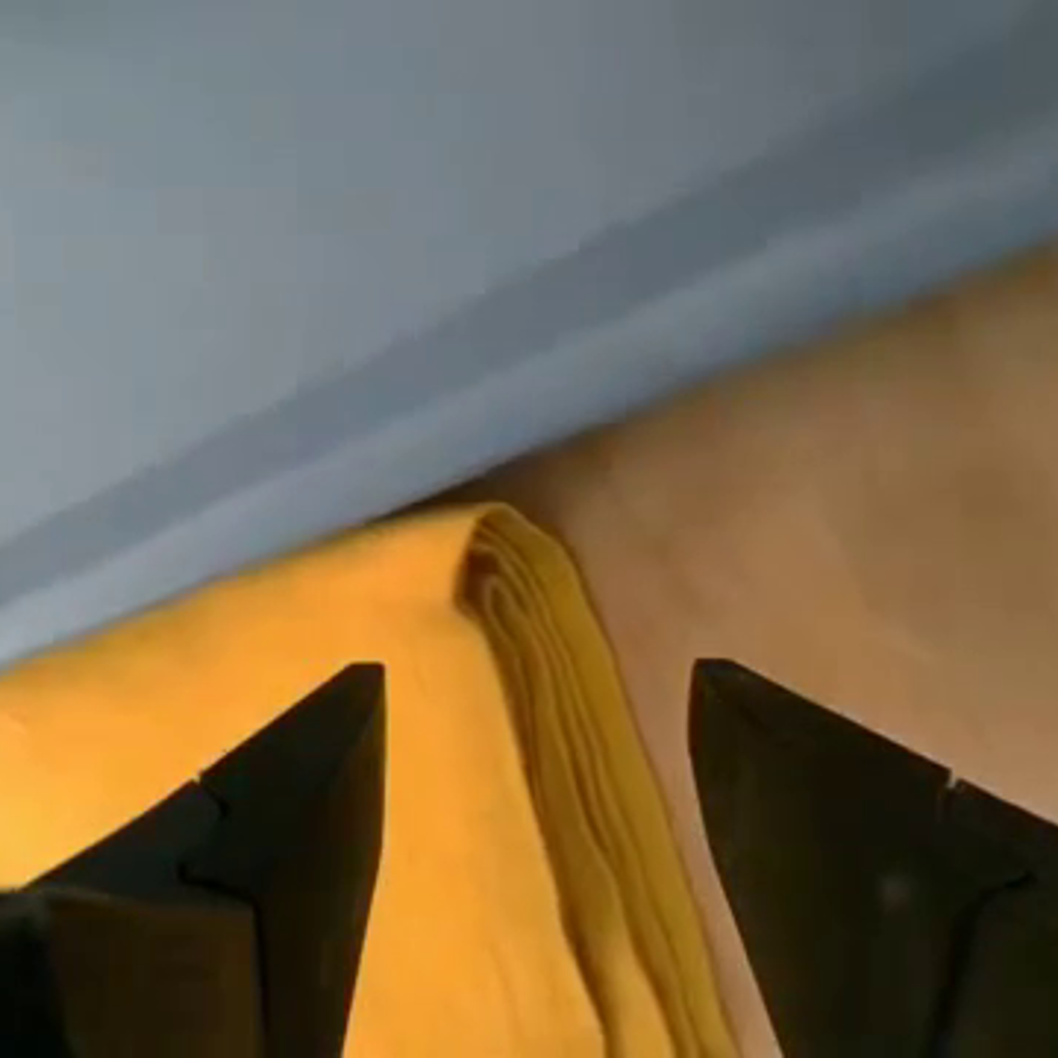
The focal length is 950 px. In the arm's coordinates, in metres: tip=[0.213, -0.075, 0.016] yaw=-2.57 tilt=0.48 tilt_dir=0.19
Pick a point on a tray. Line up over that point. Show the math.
Tray: at (57, 292)
Going straight down, the gripper lands at: (599, 641)
Gap right in the picture ≈ -0.095 m
Gap up in the picture ≈ 0.049 m
Picture right, in the arm's axes = (cos(yaw), sin(yaw)) = (cos(-2.57), sin(-2.57)) = (-0.841, -0.541)
Picture up, in the arm's axes = (-sin(yaw), cos(yaw)) = (0.541, -0.841)
Move = gap right × picture right + gap up × picture up = -0.095 × (-0.841, -0.541) + 0.049 × (0.541, -0.841) = (0.106, 0.010) m
Goal = tip + move = (0.213, -0.075) + (0.106, 0.010) = (0.319, -0.065) m
Distance to move = √(0.106² + 0.010²) = 0.106 m
Lined up before the move (within 0.02 m)? 0.106 ≥ 0.02, so no
